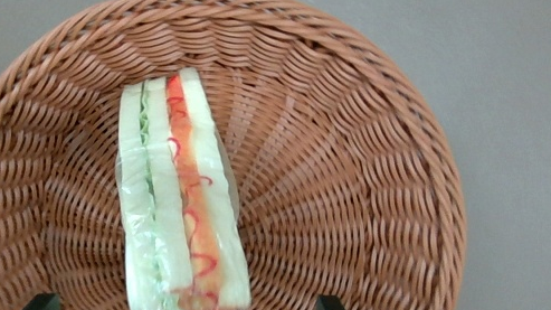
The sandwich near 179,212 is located 4.1 cm from the end effector's fingertips.
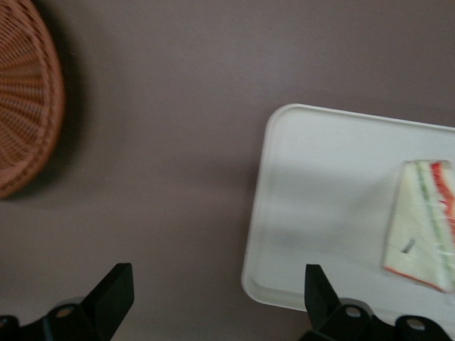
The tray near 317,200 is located 23.0 cm from the end effector's fingertips.
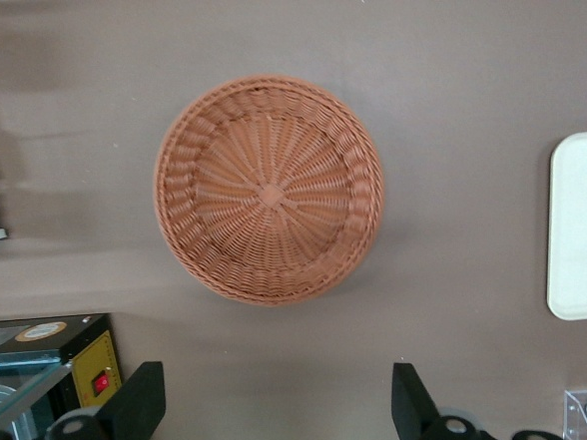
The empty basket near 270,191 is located 39.4 cm from the end effector's fingertips.
